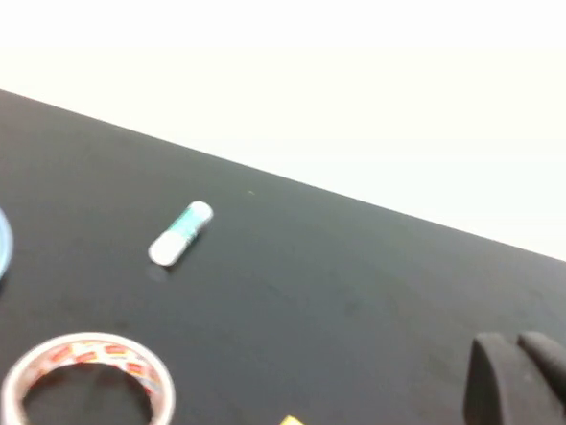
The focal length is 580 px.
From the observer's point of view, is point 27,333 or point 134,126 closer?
point 27,333

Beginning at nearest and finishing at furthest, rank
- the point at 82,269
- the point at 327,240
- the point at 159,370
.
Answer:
the point at 159,370
the point at 82,269
the point at 327,240

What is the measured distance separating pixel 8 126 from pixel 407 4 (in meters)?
0.41

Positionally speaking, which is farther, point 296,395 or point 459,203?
point 459,203

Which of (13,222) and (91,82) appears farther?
(91,82)

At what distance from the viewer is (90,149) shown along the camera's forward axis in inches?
22.80

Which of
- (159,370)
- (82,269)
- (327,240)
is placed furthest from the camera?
(327,240)

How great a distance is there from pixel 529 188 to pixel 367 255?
22.0cm

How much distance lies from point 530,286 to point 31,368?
515 mm

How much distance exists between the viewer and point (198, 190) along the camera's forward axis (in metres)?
0.58

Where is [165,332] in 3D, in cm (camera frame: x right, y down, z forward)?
(-8.3, 8.5, 41.0)

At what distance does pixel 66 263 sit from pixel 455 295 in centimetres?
36.3

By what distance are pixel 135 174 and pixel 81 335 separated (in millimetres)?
237

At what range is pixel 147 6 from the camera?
59.8 cm

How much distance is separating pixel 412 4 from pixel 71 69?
0.37m

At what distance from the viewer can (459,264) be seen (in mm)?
630

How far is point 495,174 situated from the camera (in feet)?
2.16

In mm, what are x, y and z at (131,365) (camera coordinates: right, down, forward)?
(-96, 97, 368)

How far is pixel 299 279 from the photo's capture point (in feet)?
1.68

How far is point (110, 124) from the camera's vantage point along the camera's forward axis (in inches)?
24.90

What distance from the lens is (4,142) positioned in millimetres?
539

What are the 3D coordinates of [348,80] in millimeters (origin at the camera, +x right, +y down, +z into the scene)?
(70, -141, 617)

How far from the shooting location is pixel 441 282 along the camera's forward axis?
1.927 feet
